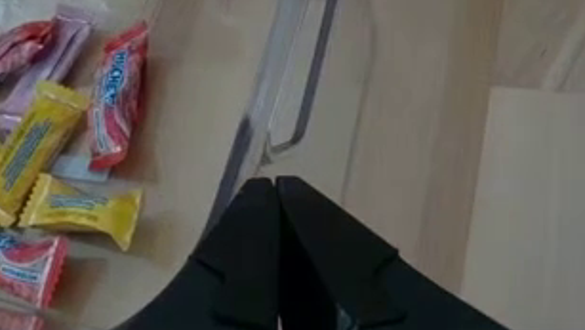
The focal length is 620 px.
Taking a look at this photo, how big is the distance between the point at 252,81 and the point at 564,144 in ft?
0.35

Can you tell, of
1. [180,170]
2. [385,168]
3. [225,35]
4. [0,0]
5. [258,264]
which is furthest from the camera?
[0,0]

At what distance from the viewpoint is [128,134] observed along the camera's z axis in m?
0.23

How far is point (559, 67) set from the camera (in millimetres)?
208

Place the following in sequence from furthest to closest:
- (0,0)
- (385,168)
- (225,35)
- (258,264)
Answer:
(0,0)
(225,35)
(385,168)
(258,264)

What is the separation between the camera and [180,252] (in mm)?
217

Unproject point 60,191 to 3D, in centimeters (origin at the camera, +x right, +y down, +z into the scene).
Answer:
(-8.9, 1.1, 22.8)

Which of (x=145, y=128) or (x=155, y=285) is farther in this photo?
(x=145, y=128)

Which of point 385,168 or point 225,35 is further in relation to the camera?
point 225,35

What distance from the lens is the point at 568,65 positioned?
0.21 m

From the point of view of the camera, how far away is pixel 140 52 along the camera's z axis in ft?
0.79

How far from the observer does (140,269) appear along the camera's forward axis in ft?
0.72

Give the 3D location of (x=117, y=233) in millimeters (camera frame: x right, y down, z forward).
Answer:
(-59, 23, 204)

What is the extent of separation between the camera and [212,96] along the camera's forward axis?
0.24m

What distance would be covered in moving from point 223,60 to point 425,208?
9.9cm

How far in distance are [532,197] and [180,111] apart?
0.418 feet

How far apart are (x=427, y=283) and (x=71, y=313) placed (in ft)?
0.58

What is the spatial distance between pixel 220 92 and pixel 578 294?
0.14 meters

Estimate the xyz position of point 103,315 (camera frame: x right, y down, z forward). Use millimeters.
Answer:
(-66, 53, 215)

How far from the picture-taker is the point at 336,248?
0.08 meters

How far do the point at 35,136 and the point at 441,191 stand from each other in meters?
0.15

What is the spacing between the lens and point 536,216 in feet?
0.63

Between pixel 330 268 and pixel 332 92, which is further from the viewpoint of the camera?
pixel 332 92
